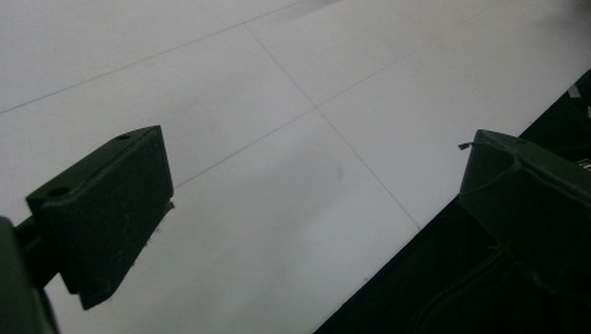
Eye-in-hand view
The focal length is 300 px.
Input: Identify the one closer to the camera: pixel x=365, y=123 or pixel x=489, y=170.
Output: pixel x=489, y=170
Input: Identify the one closer to the camera: pixel x=215, y=31 or pixel x=7, y=132.
Output: pixel x=7, y=132
Input: Identify the one closer to the camera: pixel x=517, y=191 or pixel x=384, y=249.
Output: pixel x=517, y=191
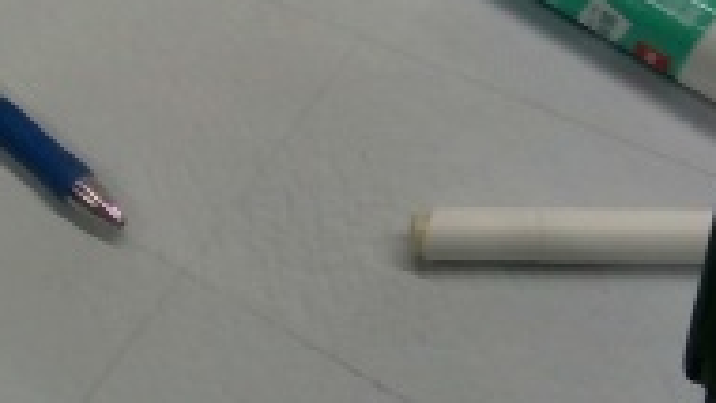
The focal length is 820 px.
Input: Identify the one closer to the camera: pixel x=442, y=220 or pixel x=307, y=58.
Output: pixel x=442, y=220
Input: Identify the one closer to the camera: pixel x=683, y=58 or pixel x=24, y=288.
Output: pixel x=24, y=288
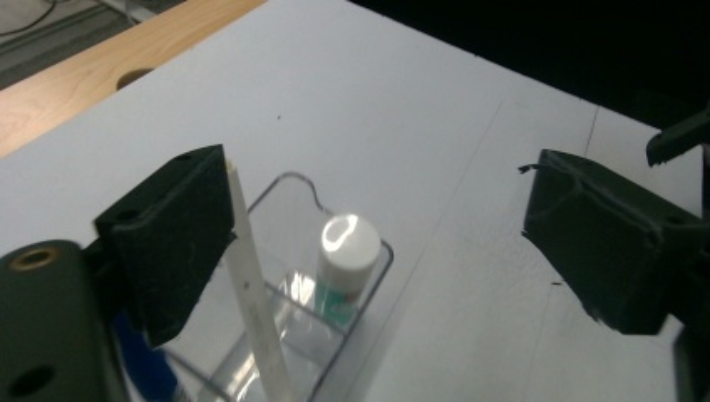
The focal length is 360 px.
Input: Identify the one closer to the camera: pixel x=615, y=340 or pixel x=174, y=27.
Output: pixel x=615, y=340
Input: Identify the one closer to the camera: pixel x=116, y=64 or pixel x=479, y=173.
Output: pixel x=479, y=173
